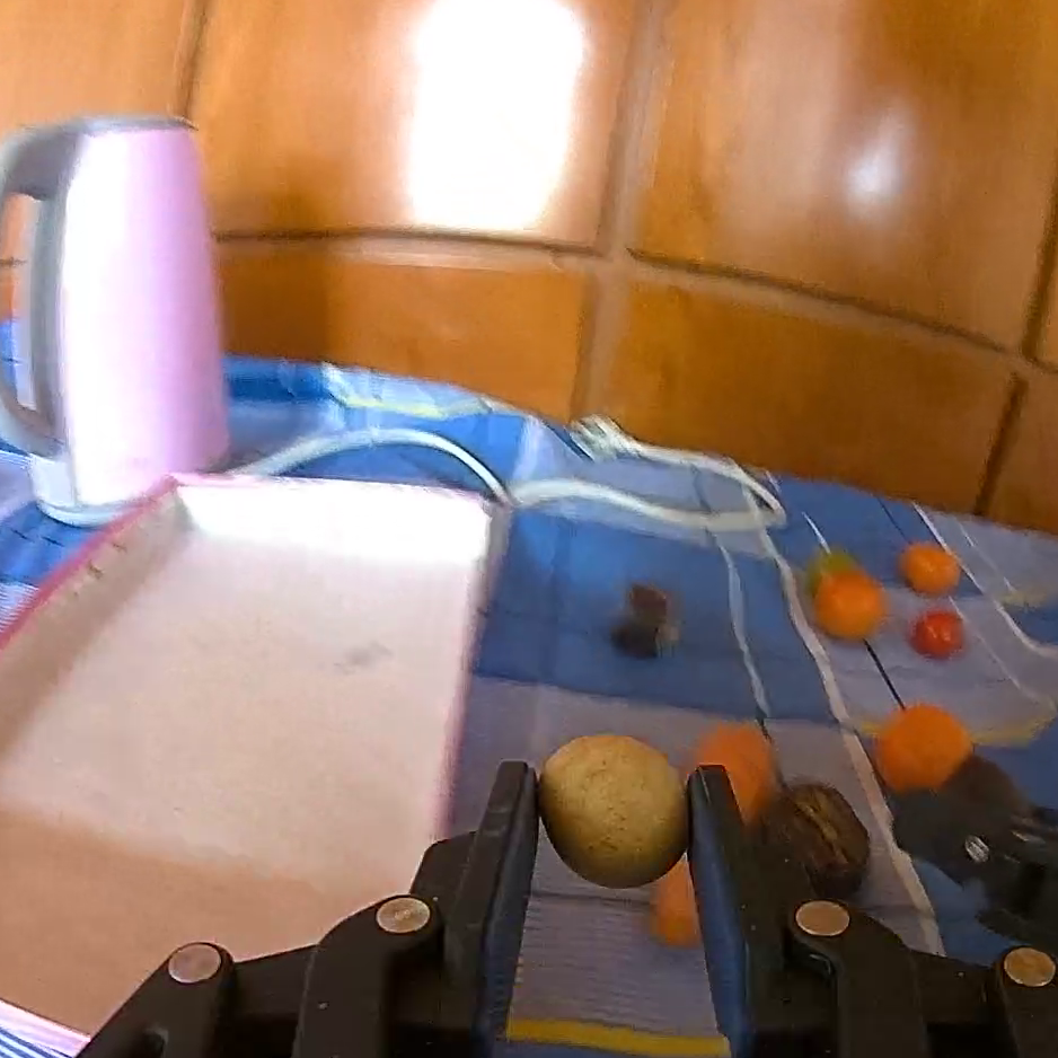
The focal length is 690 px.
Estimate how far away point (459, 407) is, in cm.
52.2
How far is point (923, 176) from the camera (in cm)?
45.0
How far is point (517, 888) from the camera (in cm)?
9.1
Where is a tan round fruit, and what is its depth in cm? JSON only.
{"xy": [610, 794], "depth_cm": 11.0}
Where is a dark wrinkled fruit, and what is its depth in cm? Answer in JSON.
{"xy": [811, 826], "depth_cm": 19.6}
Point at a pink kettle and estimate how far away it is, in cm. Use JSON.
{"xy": [115, 403], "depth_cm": 30.6}
